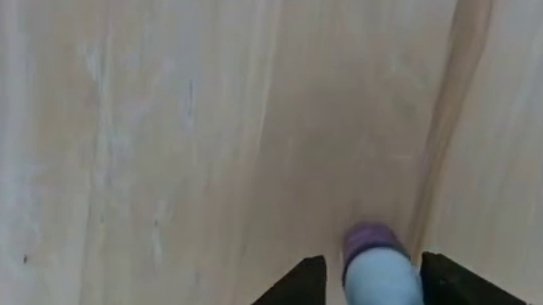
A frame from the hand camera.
The purple bottle @ column 375, row 284 is less than 3.6 centimeters from camera, true? Write 1 for yes and 0 for no.
=> 0
If I'm looking through this camera, how far away is point column 156, row 247?
=> 13 centimeters
Give me the range from the camera to point column 139, row 81.
=> 13 centimeters
What depth does the camera see the bench @ column 102, row 147 at?
=> 13 centimeters
Estimate the distance from the camera to point column 415, row 161.
=> 12 centimeters
